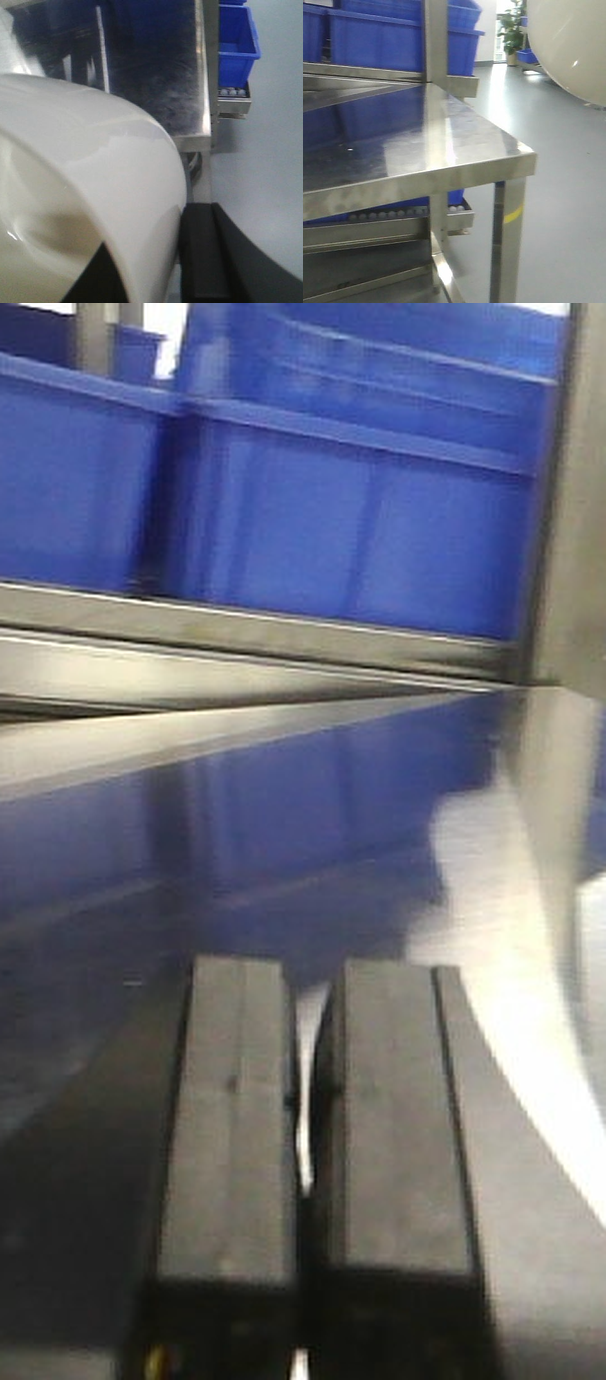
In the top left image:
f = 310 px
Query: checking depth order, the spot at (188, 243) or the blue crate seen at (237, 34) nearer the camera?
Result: The spot at (188, 243) is the nearer one.
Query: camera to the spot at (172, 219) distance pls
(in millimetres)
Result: About 103 millimetres.
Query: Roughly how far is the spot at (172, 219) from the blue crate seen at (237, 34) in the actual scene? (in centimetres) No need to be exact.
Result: roughly 146 centimetres
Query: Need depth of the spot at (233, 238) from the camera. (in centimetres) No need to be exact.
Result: It's 9 centimetres away.
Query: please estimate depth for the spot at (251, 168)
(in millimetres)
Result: The spot at (251, 168) sits about 1249 millimetres away.
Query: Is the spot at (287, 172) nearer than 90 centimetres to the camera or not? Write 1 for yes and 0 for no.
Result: 0
